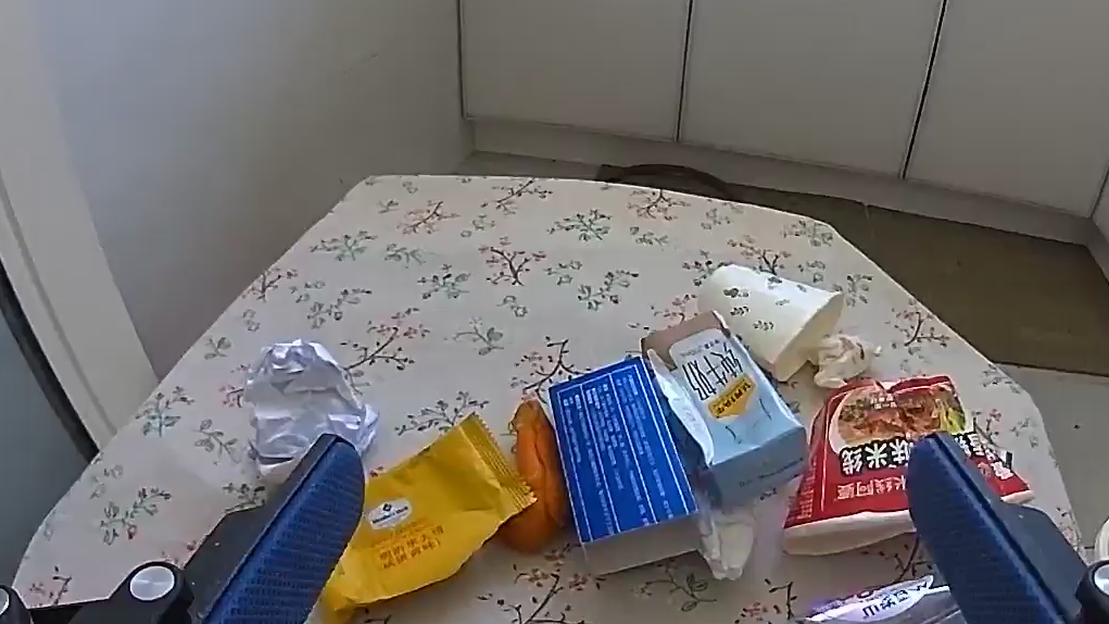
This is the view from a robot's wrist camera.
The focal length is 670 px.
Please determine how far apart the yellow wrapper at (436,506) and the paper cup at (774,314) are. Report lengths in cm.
23.9 centimeters

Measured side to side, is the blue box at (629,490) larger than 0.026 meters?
Yes

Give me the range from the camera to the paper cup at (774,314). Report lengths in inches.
16.8 inches

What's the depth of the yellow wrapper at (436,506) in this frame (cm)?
30.8 centimeters

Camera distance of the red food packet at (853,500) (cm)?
30.3 centimeters

